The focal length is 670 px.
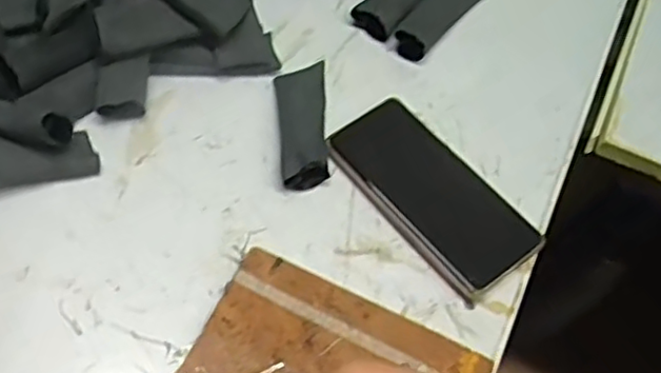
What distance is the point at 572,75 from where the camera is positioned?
58.8cm

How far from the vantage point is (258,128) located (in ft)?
1.726

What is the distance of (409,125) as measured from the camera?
54.0 centimetres

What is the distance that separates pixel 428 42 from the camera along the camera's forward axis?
0.575 m

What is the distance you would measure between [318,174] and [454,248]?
0.359 feet

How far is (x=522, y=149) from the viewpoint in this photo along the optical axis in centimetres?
54.8

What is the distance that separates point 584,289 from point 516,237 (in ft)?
1.697

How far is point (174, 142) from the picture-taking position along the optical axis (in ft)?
1.682

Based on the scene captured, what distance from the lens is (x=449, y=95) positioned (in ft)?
1.861

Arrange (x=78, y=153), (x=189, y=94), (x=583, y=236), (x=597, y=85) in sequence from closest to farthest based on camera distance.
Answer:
1. (x=78, y=153)
2. (x=189, y=94)
3. (x=597, y=85)
4. (x=583, y=236)

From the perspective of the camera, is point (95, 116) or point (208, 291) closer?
point (208, 291)

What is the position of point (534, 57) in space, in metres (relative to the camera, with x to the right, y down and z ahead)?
(0.166, -0.105, 0.595)

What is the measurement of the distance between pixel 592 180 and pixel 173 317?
0.553 metres

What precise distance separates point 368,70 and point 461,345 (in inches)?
9.49

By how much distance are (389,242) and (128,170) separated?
0.657 feet

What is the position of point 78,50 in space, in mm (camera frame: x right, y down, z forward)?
(-191, -103, 501)

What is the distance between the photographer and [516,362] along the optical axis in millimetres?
1092

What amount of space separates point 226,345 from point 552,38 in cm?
38.3

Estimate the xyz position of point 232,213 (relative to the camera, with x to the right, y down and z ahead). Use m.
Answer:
(-0.073, 0.020, 0.488)

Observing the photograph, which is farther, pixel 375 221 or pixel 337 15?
pixel 337 15

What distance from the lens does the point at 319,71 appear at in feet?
1.790

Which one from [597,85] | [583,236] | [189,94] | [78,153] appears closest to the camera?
[78,153]

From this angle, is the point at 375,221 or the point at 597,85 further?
the point at 597,85
